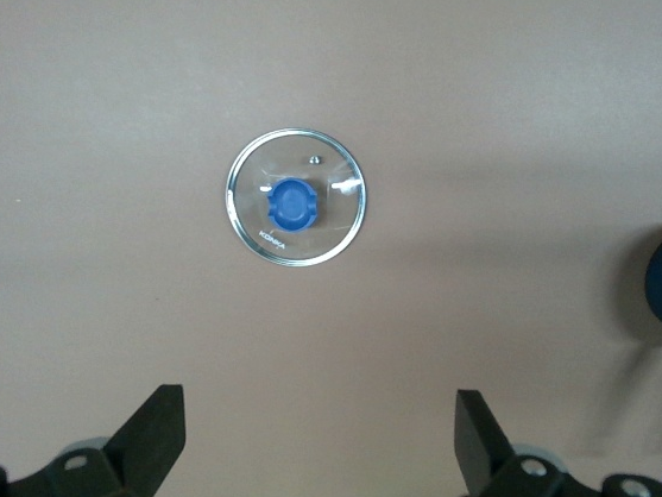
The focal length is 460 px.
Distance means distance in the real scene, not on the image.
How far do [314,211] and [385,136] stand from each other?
5.21 inches

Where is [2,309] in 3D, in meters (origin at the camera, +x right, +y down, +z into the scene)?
(-0.435, 0.081, 0.625)

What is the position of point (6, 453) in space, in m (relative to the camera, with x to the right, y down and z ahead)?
(-0.463, 0.293, 0.677)

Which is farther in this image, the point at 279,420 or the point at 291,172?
the point at 279,420

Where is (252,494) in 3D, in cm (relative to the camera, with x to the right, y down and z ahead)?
(-11.5, 36.2, 68.6)

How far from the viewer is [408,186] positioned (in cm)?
57.5

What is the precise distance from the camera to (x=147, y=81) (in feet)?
1.816

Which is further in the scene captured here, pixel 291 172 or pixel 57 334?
pixel 57 334

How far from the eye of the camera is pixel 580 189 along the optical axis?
57.1cm

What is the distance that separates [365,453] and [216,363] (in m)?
0.250

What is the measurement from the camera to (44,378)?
2.127 feet

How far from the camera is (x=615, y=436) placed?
25.67 inches

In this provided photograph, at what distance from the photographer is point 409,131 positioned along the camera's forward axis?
0.560 meters

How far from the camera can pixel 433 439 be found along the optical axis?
0.658 metres

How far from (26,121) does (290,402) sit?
491 mm

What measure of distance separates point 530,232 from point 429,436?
0.322 m

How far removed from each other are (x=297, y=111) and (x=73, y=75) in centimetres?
27.0

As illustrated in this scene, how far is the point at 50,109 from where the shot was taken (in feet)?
1.850

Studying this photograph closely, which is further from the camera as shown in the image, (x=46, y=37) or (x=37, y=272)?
(x=37, y=272)

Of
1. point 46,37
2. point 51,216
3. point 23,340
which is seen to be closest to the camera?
point 46,37

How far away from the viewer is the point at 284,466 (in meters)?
0.674

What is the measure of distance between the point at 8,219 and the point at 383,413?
55.6cm

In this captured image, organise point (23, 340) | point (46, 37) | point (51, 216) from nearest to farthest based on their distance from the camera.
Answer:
1. point (46, 37)
2. point (51, 216)
3. point (23, 340)
